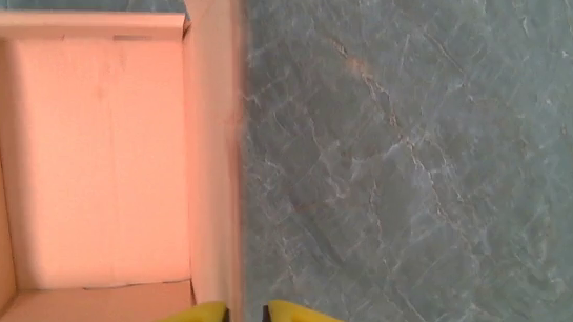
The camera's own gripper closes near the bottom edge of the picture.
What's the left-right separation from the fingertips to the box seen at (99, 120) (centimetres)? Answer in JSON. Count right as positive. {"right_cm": -8.2}
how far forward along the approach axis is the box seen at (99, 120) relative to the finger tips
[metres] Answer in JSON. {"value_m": 0.145}
